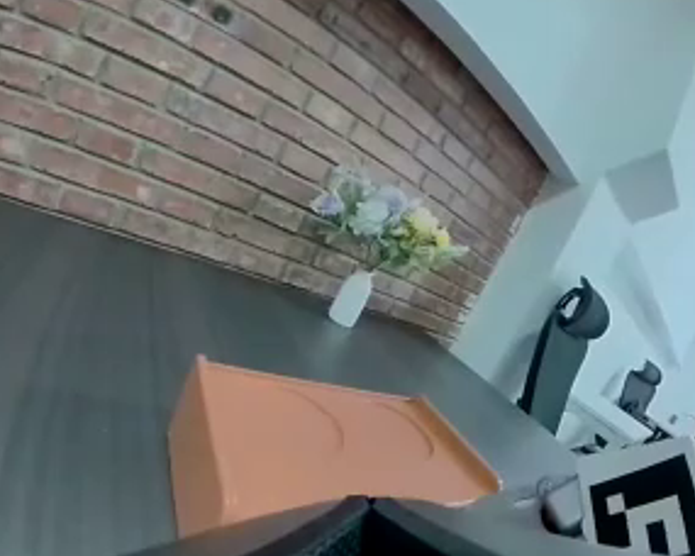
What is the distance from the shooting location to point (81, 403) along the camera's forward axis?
0.25 meters

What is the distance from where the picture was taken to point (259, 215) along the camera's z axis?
2.516ft

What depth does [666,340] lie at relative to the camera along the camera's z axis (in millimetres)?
2699

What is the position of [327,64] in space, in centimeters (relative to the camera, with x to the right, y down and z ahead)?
(-4.2, -43.6, 71.1)

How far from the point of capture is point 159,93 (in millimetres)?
591

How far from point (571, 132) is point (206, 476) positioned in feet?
3.85

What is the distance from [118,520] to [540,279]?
3.890 feet

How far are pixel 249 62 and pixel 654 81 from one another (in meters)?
1.21

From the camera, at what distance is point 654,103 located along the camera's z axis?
2.957 ft

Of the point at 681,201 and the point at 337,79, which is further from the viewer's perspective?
the point at 681,201

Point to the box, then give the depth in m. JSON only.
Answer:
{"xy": [291, 440], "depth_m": 0.231}

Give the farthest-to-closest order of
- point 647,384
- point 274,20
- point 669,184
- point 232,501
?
point 647,384, point 669,184, point 274,20, point 232,501

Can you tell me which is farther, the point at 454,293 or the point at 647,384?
the point at 647,384

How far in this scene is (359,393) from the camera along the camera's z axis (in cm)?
33.5

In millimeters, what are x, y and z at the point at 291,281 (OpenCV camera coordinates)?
(-132, 7, 863)

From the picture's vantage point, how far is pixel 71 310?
1.166 ft

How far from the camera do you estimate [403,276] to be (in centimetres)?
103.3

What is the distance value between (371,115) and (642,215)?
1.11m
